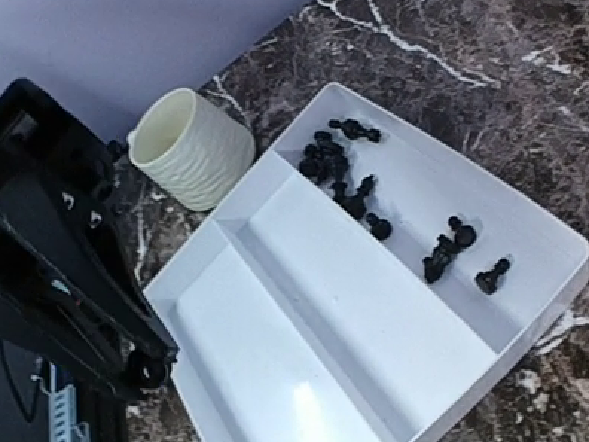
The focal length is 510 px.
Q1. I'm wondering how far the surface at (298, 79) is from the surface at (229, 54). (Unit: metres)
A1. ~0.182 m.

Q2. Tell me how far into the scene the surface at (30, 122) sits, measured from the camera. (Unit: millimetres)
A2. ~164 mm.

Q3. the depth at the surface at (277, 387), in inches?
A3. ~14.1 in.

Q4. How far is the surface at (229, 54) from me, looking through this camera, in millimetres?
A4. ~663 mm.

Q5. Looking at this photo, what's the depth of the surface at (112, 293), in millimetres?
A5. ~148 mm.

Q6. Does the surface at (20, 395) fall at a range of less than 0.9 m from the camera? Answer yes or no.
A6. Yes.

